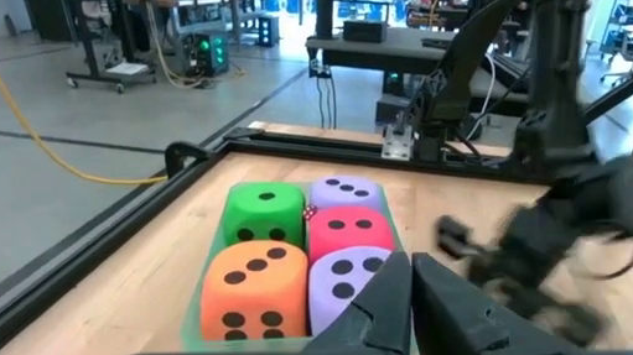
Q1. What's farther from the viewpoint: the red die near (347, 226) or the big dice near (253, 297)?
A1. The red die.

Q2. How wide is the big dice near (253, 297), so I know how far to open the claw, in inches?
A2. Around 3.1 inches.

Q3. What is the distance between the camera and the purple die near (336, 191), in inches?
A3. Around 18.1 inches.

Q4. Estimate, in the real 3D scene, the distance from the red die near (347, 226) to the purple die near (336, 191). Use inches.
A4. Around 3.1 inches.

